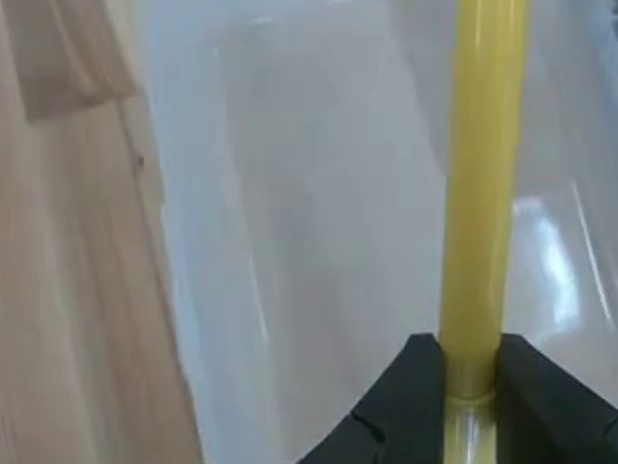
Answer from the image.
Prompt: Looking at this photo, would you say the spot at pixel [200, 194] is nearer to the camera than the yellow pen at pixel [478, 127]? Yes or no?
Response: No.

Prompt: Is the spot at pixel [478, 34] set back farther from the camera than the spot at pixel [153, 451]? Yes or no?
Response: No.

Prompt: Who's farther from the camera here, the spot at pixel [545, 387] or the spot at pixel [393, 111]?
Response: The spot at pixel [393, 111].

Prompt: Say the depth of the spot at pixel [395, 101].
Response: About 215 mm.

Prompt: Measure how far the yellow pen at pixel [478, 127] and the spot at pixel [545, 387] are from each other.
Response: About 36 mm.

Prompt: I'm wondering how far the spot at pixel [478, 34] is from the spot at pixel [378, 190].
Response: About 130 mm.

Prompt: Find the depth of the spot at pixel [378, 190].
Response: About 211 mm.

